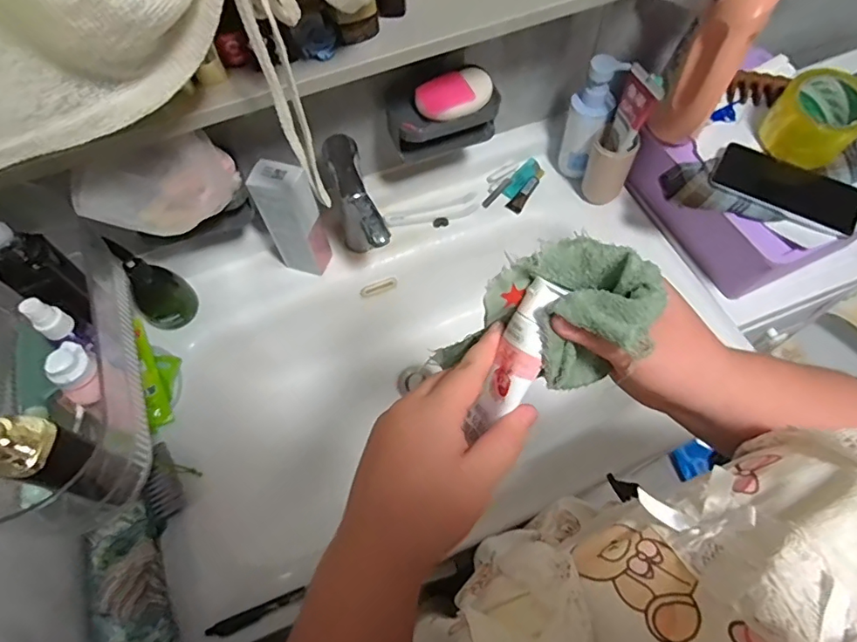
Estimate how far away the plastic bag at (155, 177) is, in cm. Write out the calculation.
Opposite edges: (77, 213), (236, 167)
Real size: about 16.9 cm
Apparent size = sqrt((236 - 77)^2 + (213 - 167)^2) = 166 px
Focal length: about 510 px
Distance from the camera = focal length * real size / apparent size = 510 * 16.9 / 166 = 51.9 cm
